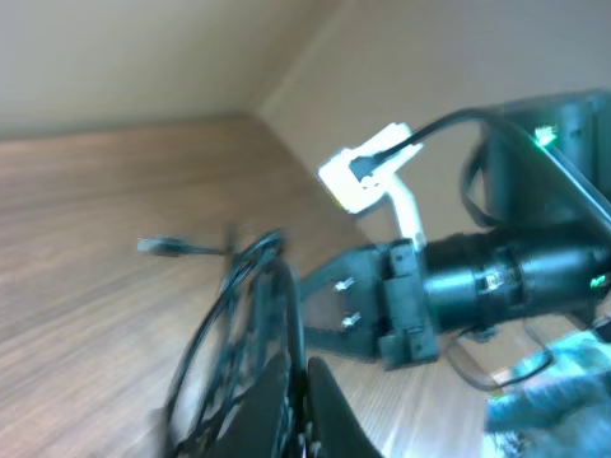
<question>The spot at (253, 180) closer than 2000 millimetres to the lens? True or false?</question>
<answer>true</answer>
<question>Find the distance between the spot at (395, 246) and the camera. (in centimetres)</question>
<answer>22 centimetres from the camera.</answer>
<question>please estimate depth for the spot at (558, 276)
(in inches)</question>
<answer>Somewhere near 9 inches.</answer>
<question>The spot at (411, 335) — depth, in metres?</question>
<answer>Depth: 0.21 metres.</answer>
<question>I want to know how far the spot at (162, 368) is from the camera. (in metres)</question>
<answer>Estimated at 0.45 metres.</answer>
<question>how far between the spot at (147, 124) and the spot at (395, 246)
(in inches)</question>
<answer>The distance is about 24 inches.</answer>
